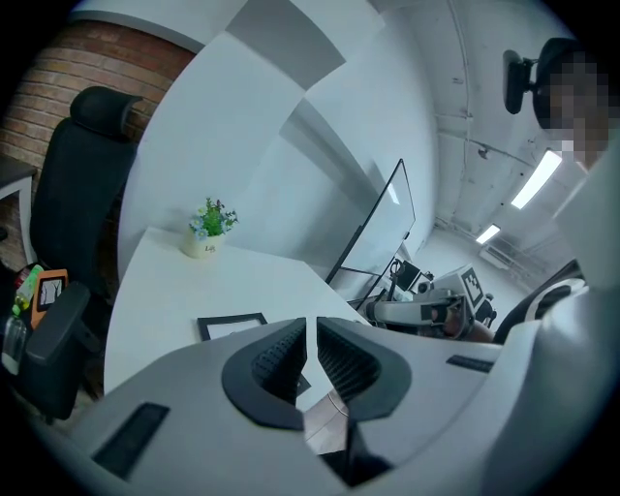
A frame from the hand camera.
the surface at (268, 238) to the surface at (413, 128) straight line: 68.0 in.
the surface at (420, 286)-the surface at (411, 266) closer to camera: The surface at (420, 286).
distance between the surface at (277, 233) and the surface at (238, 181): 18.6 in.
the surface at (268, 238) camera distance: 35.7 in.
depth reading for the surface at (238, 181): 19.4 in.
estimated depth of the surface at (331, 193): 41.2 in.
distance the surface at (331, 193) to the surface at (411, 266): 92.0 in.
